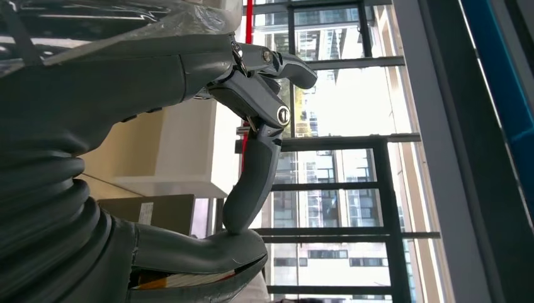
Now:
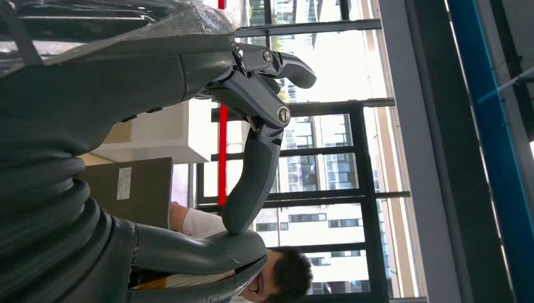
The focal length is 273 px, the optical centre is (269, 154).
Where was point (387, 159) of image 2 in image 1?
[413, 196]
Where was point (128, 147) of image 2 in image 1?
[153, 181]
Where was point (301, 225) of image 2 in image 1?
[321, 261]
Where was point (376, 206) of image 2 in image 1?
[402, 246]
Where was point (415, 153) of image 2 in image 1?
[443, 191]
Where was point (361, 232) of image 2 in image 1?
[386, 274]
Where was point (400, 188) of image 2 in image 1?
[428, 228]
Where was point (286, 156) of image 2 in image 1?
[306, 190]
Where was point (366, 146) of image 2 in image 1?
[390, 181]
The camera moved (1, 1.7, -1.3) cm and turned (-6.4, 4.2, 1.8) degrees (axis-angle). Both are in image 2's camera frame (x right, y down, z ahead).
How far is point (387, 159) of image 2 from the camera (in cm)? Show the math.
Same point in image 1: (413, 196)
Lens distortion: small
Without the rotation = (413, 196) rotated by (6.4, -4.2, -1.8) degrees = (388, 160)
Parallax in x = 388 − 387 = 1 px, too small to triangulate
Estimated depth ≈ 316.6 cm
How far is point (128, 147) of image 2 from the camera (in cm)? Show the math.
Same point in image 1: (153, 181)
Lens distortion: small
Without the rotation = (153, 181) rotated by (6.4, -4.2, -1.8) degrees = (130, 155)
Parallax in y = 155 − 147 = 8 px, too small to triangulate
Estimated depth ≈ 61.3 cm
